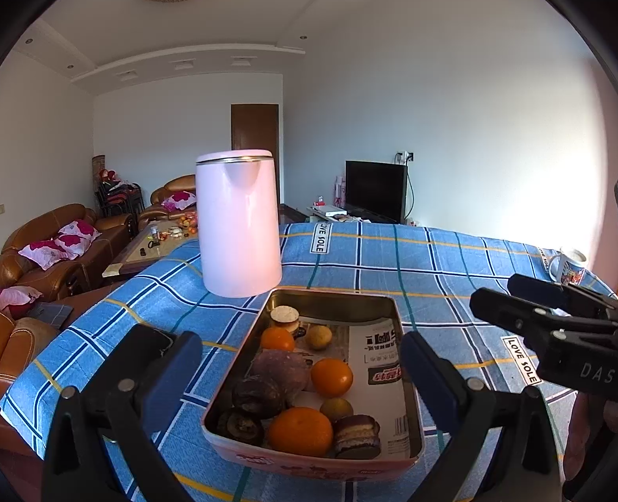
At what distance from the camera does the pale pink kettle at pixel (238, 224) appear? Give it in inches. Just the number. 12.7
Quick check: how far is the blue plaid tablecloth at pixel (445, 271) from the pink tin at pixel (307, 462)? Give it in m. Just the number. 0.428
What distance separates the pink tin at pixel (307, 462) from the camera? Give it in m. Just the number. 0.101
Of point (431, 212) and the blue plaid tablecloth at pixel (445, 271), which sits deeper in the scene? point (431, 212)
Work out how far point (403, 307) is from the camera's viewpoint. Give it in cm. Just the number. 32.4
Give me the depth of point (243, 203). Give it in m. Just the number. 0.314
